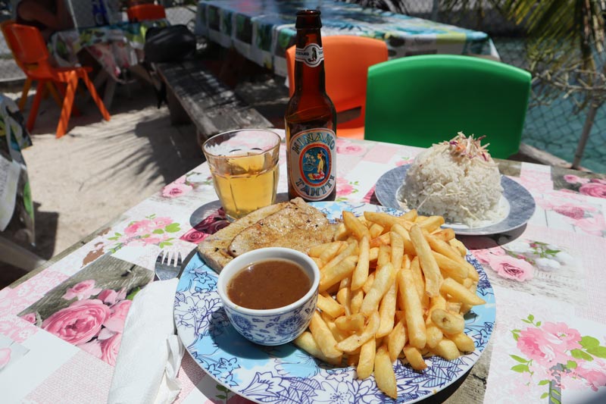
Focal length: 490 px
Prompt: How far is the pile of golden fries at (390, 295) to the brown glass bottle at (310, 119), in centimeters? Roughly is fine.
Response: 26 cm

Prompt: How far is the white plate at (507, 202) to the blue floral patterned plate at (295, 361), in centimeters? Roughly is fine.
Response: 34 cm

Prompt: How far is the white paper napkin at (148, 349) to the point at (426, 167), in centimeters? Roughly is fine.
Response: 37 cm

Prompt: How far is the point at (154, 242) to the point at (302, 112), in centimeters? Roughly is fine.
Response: 23 cm

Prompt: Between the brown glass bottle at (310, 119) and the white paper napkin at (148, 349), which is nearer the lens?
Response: the white paper napkin

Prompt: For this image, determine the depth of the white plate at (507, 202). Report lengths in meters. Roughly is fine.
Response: 0.58 m

